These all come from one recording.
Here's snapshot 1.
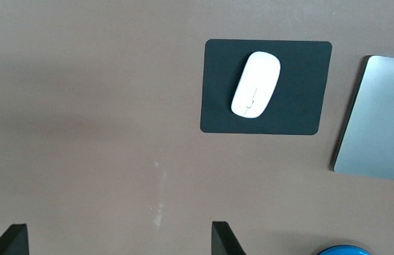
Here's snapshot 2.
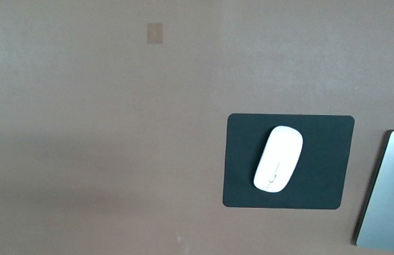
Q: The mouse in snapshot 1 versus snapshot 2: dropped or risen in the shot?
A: risen
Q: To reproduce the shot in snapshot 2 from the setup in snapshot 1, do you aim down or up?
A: up
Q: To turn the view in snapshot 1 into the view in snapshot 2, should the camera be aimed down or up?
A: up
